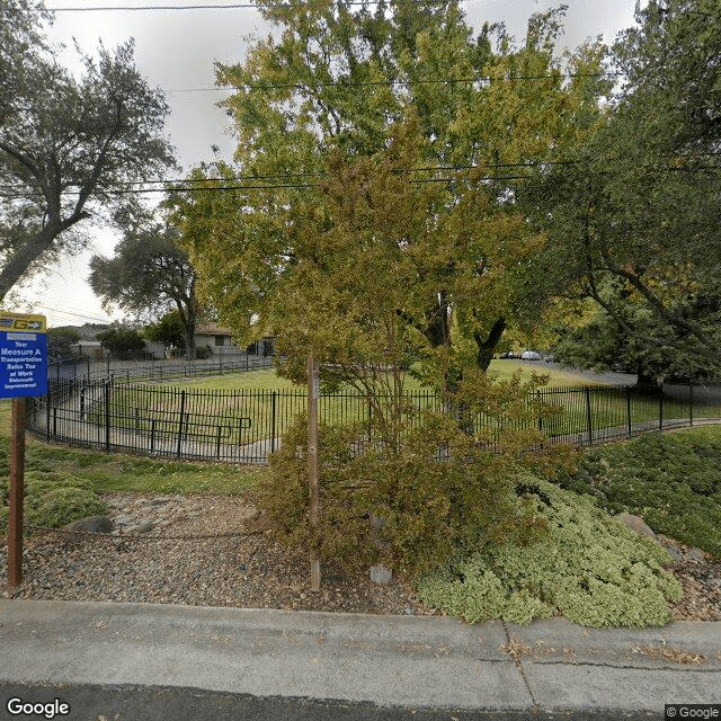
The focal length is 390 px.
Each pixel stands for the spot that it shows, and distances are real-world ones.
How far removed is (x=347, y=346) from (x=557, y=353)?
58.4 feet

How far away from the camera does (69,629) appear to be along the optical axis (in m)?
3.40

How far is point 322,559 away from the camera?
4.09 metres

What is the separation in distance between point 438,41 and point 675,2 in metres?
4.72

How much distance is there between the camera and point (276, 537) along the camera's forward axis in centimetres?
396

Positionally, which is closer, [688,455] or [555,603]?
[555,603]

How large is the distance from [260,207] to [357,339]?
6.02m

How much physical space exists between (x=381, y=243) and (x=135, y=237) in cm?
1184

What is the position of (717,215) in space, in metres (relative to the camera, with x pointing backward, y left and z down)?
(-5.55, -5.10, -2.07)

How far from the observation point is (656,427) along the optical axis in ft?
40.8

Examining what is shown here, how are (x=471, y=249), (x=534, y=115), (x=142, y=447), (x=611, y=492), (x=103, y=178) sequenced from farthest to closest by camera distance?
(x=103, y=178) > (x=142, y=447) > (x=534, y=115) > (x=611, y=492) > (x=471, y=249)

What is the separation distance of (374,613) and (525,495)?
2197 mm

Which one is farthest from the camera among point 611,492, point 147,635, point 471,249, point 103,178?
point 103,178

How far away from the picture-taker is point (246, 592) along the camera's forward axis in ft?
12.8

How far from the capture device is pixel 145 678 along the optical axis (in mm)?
2900

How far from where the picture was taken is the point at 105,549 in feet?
15.3

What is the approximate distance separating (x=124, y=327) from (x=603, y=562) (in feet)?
227

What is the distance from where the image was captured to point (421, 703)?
2.73 m

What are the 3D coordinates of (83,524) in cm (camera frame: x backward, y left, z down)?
(-499, 355, 211)

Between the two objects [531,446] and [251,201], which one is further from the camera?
[251,201]

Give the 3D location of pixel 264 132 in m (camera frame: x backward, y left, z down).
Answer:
(-9.66, 2.40, -5.68)

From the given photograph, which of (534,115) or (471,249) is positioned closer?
(471,249)

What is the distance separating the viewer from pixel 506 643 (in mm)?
3293
